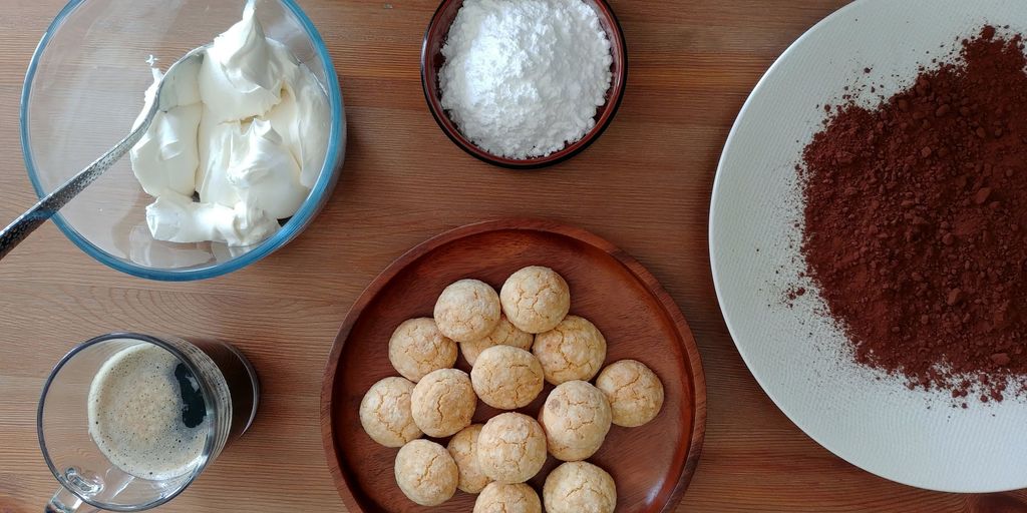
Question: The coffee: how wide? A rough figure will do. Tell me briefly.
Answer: The coffee has a width of 7 centimetres.

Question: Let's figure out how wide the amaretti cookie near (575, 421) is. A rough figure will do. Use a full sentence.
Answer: To fit around the amaretti cookie near (575, 421), the fingers should spread 4 centimetres.

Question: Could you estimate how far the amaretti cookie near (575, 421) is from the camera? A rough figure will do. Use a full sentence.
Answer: The image puts the amaretti cookie near (575, 421) at a depth of 39 centimetres.

